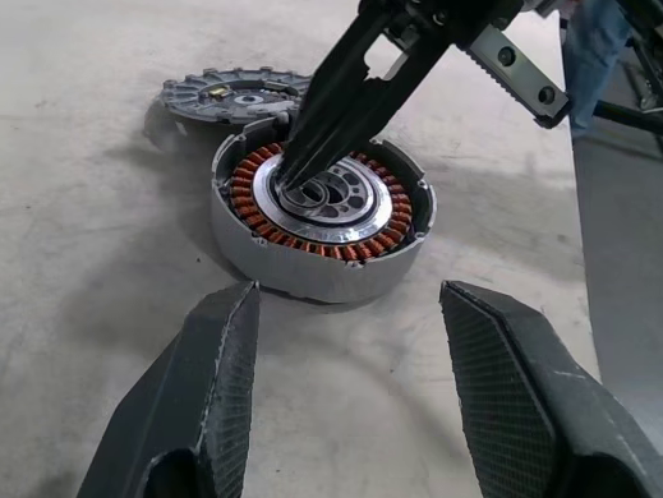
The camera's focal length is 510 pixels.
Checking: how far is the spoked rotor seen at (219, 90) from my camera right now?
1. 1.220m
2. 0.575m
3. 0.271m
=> 3. 0.271m
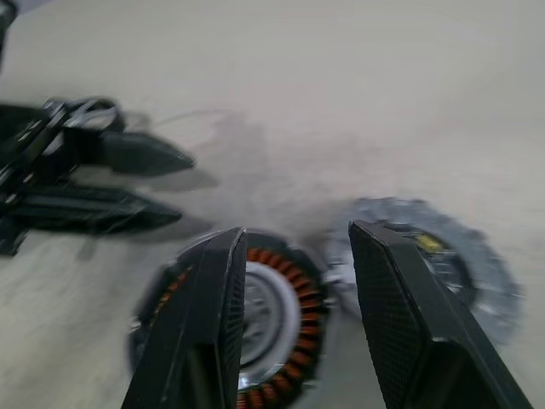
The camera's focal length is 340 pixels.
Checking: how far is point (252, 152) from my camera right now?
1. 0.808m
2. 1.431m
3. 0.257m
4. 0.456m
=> 3. 0.257m
